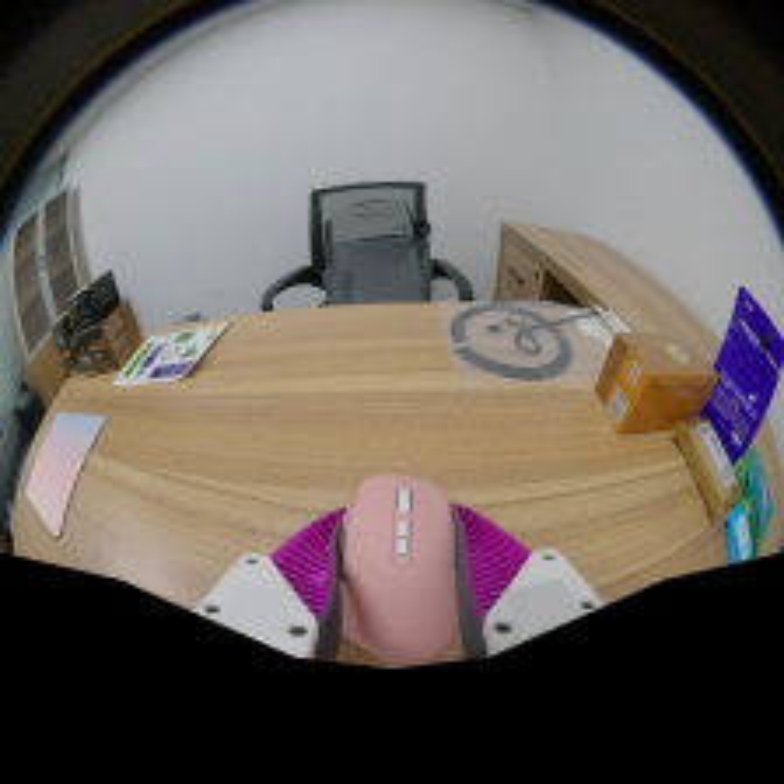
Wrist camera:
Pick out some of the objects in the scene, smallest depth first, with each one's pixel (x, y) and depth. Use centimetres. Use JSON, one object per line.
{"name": "transparent plastic bag", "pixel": [488, 341], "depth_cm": 35.1}
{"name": "green white booklet", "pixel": [162, 358], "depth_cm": 37.1}
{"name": "wooden cabinet", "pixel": [526, 274], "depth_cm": 83.2}
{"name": "black office chair", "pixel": [372, 225], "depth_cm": 88.1}
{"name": "gray backpack", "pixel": [376, 250], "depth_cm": 88.4}

